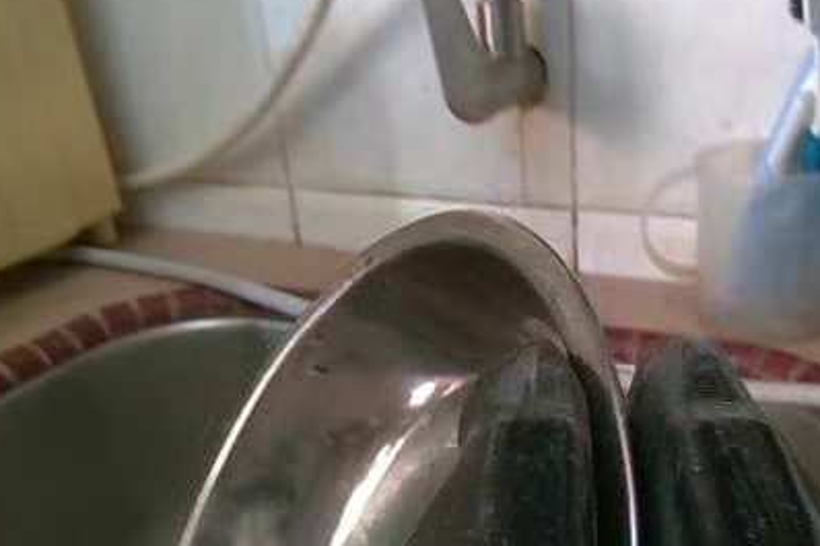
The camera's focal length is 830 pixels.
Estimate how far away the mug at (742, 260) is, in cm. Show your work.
Physical size ≈ 8.7 cm
Endpoints: (732, 145), (749, 337)
Size in pixels = √((749 - 732)² + (337 - 145)²) = 193 px
Distance = focal length × physical size / size in pixels = 830 × 8.7 / 193 = 37.4 cm
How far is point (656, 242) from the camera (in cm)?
43.5
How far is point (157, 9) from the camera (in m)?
0.491
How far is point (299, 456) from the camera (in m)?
0.197
